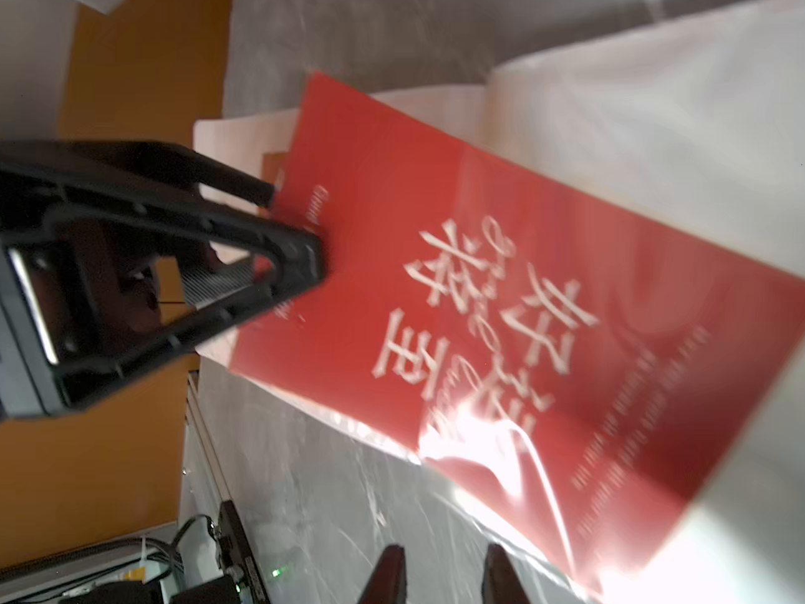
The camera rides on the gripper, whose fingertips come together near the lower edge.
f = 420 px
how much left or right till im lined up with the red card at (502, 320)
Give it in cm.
right 1.8 cm

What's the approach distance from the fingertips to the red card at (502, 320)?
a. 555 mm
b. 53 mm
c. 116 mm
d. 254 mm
b

